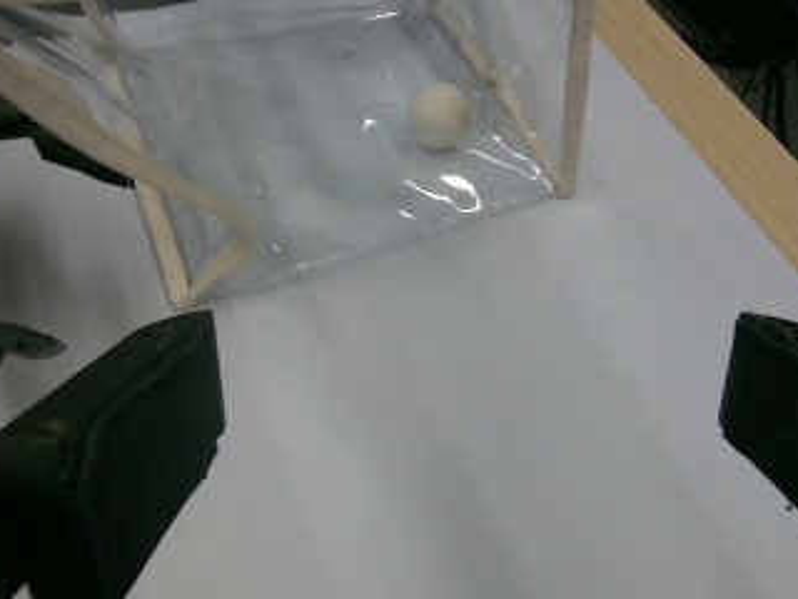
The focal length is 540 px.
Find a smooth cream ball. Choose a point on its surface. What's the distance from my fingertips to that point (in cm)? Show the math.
Where the fingertips would meet: at (468, 330), depth ~ 11.2 cm
Smooth cream ball: at (440, 111), depth ~ 36.8 cm
Forward = object depth - fingertip depth = 36.8 - 11.2 = 25.6 cm
Right of the fingertips ~ 0.1 cm
Down from the fingertips ~ -13.4 cm
Straight-line distance = sqrt(forward**2 + right**2 + down**2) = sqrt(25.6**2 + 0.1**2 + (-13.4)**2) = 28.9 cm
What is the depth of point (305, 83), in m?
0.374
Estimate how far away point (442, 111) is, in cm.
36.8
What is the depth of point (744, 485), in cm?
27.1
